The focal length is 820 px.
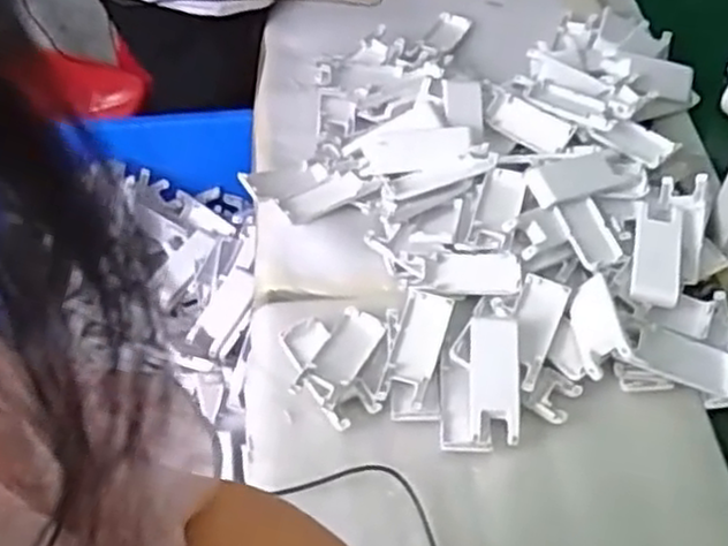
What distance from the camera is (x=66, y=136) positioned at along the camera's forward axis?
96.4 cm

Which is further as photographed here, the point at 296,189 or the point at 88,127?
the point at 88,127

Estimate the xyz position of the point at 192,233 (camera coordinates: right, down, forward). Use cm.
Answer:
(-20.7, -4.8, 98.8)

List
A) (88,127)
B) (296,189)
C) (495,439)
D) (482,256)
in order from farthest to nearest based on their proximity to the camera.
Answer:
(88,127), (296,189), (482,256), (495,439)

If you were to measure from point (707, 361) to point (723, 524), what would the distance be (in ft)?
0.417

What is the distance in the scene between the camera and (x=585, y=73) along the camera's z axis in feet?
2.770

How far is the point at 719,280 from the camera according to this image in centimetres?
72.7

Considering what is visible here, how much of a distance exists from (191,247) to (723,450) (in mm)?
621

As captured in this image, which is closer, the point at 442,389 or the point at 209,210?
the point at 442,389

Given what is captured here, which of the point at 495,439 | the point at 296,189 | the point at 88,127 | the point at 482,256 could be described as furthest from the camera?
the point at 88,127

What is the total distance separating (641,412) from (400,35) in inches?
18.89

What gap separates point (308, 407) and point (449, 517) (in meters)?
0.143

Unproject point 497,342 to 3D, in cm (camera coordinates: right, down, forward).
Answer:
(10.7, 5.6, 66.4)

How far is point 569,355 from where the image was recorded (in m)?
0.663

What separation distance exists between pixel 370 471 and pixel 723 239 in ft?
1.222

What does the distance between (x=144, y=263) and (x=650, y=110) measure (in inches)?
23.53

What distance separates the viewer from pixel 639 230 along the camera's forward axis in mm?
727

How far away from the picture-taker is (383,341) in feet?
2.254

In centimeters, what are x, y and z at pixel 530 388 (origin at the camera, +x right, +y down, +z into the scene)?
(13.1, 9.1, 64.8)

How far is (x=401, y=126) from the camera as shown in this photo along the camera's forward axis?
793 mm

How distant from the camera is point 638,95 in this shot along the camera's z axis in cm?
82.6

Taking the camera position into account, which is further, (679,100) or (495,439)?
(679,100)

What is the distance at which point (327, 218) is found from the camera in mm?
754
